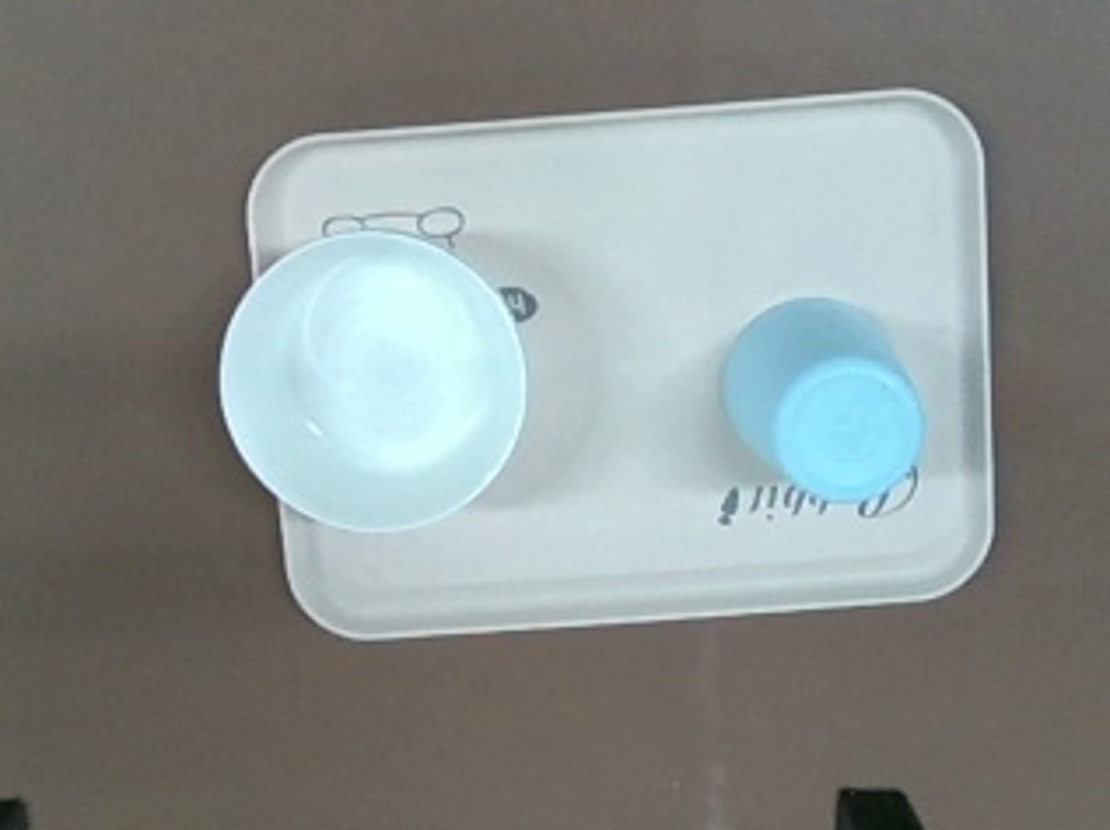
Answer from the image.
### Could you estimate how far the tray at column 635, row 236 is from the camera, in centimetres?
57.1 cm.

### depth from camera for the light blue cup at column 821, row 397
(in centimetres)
48.8 cm.

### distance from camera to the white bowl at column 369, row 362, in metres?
0.565 m.

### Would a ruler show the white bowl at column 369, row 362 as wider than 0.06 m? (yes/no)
Yes.

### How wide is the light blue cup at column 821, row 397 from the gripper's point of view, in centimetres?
6.6 cm.

